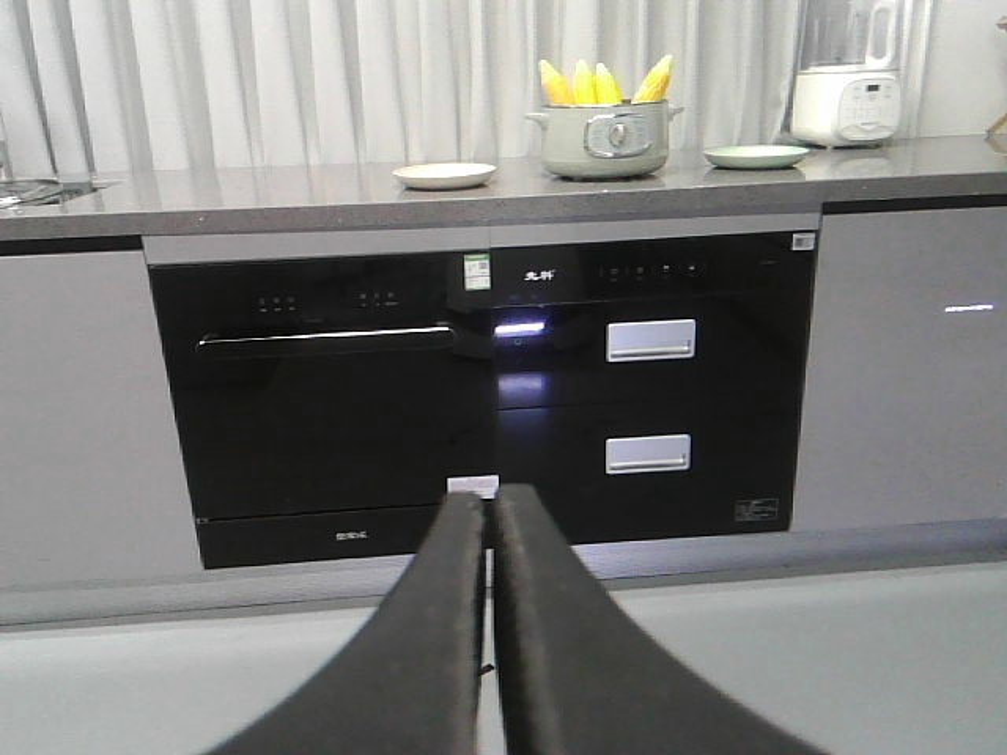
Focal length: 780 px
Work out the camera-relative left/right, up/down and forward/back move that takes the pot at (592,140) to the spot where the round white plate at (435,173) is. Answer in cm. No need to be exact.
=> left 29 / down 3 / forward 14
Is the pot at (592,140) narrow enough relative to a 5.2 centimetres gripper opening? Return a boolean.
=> False
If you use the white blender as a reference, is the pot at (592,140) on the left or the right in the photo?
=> left
